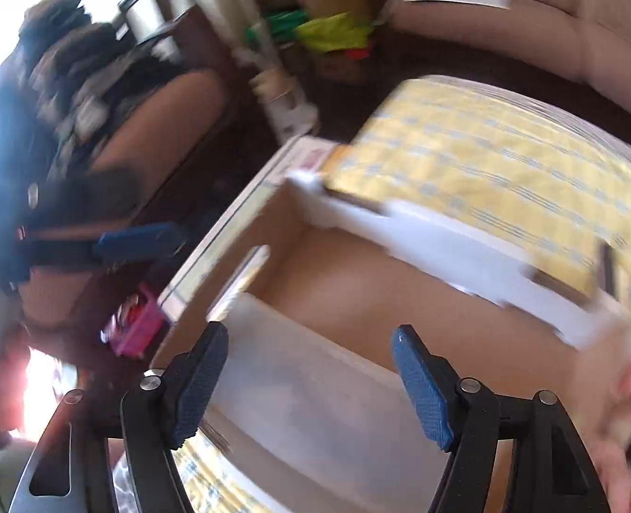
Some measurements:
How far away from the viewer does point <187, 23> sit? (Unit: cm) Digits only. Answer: 43.2
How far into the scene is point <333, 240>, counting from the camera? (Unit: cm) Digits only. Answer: 23.0
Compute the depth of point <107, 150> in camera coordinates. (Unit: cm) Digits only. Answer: 45.5
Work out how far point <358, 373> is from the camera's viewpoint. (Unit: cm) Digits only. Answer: 14.3
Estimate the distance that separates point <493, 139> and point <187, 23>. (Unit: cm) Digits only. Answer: 63.5
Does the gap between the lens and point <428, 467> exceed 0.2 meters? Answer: No.
